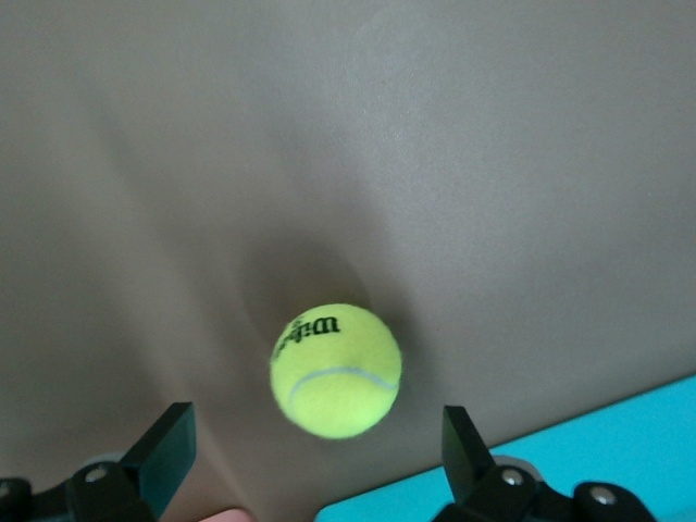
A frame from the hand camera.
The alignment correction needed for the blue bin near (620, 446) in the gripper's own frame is 15.5 centimeters to the right and 4.4 centimeters down.
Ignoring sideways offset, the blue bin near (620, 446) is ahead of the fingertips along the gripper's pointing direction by 5.1 centimeters.
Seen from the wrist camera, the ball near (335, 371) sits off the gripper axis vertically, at 1.0 centimeters up.
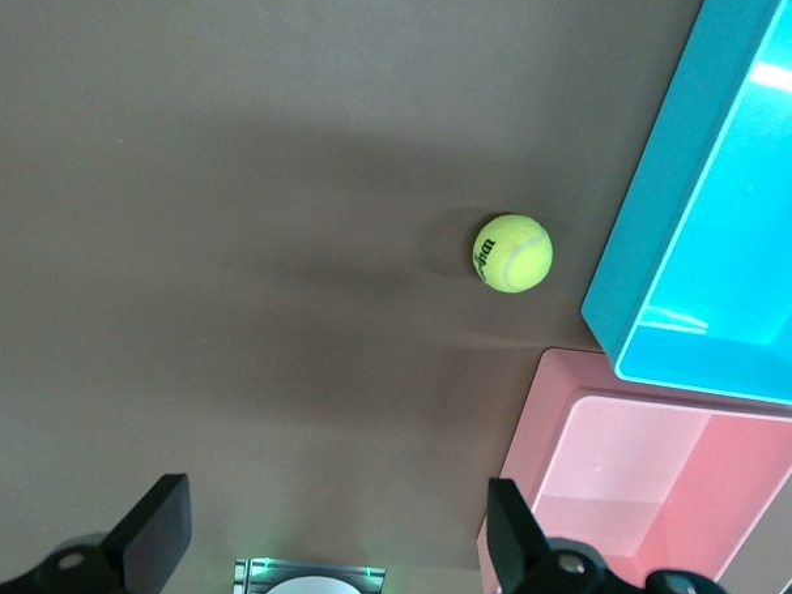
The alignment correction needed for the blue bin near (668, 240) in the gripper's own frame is 23.3 centimeters to the right and 8.4 centimeters up.
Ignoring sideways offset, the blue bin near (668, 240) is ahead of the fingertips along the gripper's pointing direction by 22.4 centimeters.
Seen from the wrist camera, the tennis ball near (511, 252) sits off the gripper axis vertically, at 7.4 centimeters up.
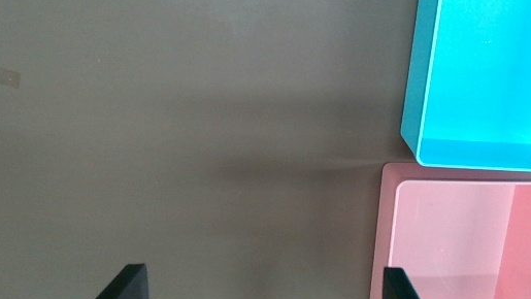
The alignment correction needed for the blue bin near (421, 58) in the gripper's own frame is 18.0 centimeters to the right and 11.4 centimeters up.
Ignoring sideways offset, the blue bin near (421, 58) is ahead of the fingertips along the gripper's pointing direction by 37.4 centimeters.
